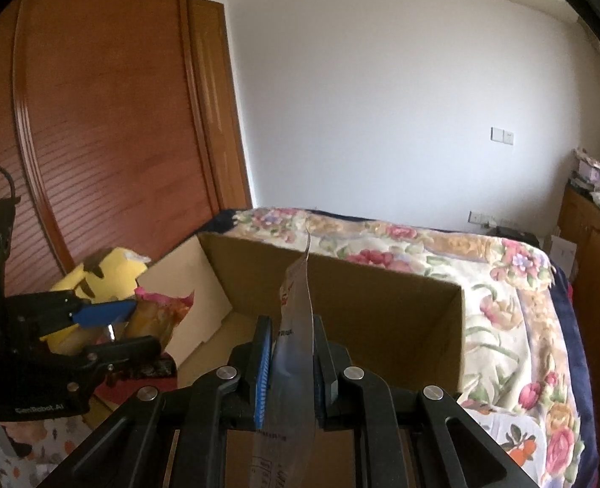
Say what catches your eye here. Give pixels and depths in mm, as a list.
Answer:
- flat white printed sachet (294, 343): 97 mm

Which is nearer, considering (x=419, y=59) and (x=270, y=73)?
(x=419, y=59)

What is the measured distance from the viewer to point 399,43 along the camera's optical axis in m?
1.19

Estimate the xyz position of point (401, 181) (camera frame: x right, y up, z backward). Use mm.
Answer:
(695, 432, -1663)

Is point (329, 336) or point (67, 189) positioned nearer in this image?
point (329, 336)

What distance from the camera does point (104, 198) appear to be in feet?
2.09

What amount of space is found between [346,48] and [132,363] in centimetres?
187.3

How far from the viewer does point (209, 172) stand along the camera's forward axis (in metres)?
1.04

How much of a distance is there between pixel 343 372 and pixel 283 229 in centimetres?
102.4

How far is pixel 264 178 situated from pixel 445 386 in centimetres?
214.5

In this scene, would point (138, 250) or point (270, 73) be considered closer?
point (138, 250)

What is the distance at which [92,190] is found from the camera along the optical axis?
0.59 meters

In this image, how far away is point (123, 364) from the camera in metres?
0.12

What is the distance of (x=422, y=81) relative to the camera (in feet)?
4.14

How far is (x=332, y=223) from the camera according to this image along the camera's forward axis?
1.14m

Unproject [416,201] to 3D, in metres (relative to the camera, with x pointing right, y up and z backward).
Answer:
(0.812, 0.302, -1.677)

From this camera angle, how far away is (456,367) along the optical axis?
0.13m

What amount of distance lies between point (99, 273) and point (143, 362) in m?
0.54
